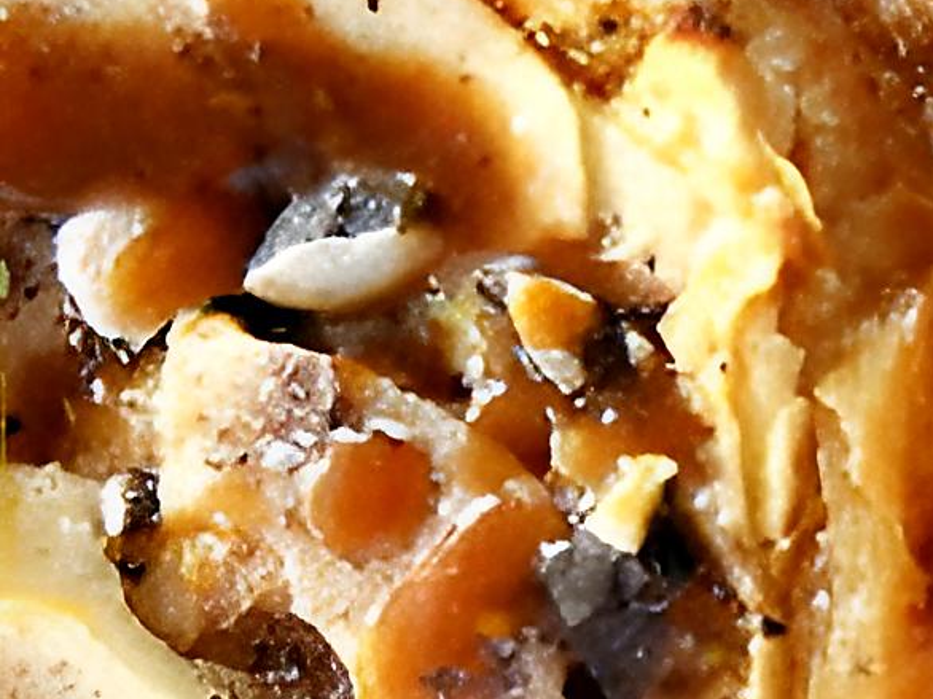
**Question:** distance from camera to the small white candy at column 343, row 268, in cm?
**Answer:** Depth: 35.0 cm.

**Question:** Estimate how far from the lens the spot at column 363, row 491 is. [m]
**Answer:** Looks like 0.345 m.

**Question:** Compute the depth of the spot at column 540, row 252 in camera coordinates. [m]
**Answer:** Estimated at 0.354 m.

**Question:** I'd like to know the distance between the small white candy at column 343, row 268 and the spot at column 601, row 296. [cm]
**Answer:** approx 2.4 cm

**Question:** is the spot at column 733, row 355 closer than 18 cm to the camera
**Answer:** no

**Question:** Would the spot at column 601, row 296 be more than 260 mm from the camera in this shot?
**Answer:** yes

